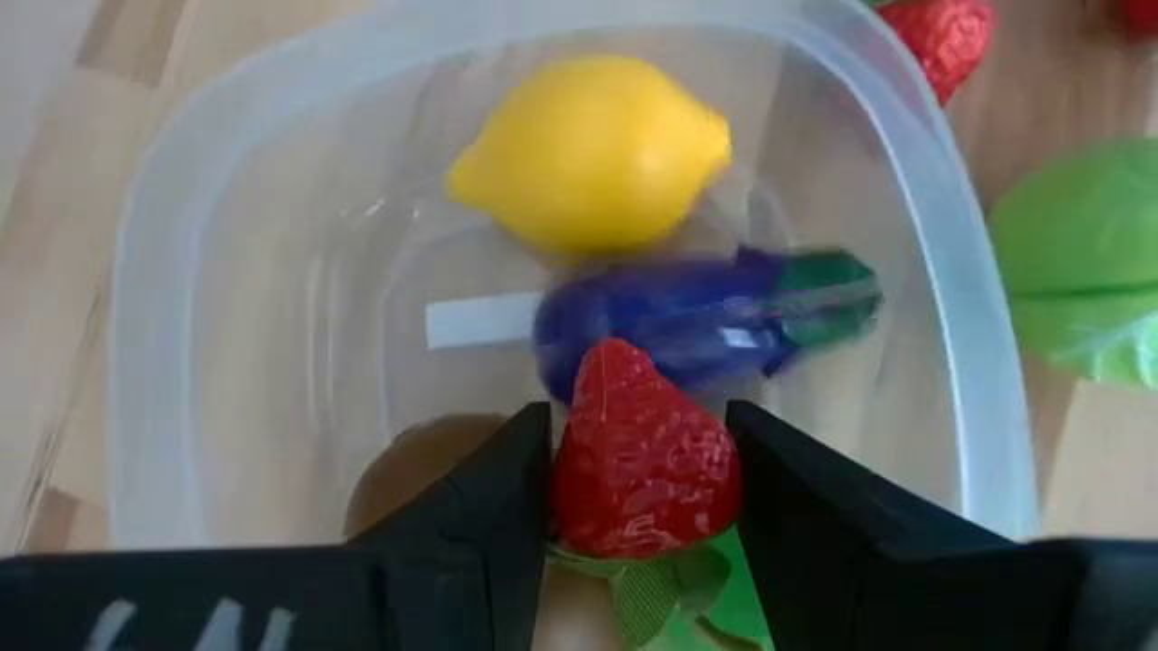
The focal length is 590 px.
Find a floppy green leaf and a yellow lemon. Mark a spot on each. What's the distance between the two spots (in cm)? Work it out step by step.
Floppy green leaf: pixel (1084, 263), depth ≈ 11.1 cm
Yellow lemon: pixel (592, 149), depth ≈ 11.6 cm
Difference in the image plane ≈ 9.7 cm
Depth difference = 11.6 - 11.1 = 0.5 cm
Straight-line distance = sqrt(difference in the image plane^2 + depth difference^2) = sqrt(9.7^2 + 0.5^2) = 9.7 cm
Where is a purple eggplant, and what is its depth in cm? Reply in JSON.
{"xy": [697, 320], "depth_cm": 11.4}
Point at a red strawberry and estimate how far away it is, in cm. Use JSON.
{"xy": [641, 443], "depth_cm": 8.4}
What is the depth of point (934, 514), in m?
0.064
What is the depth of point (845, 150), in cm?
14.9
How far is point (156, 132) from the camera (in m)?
0.175
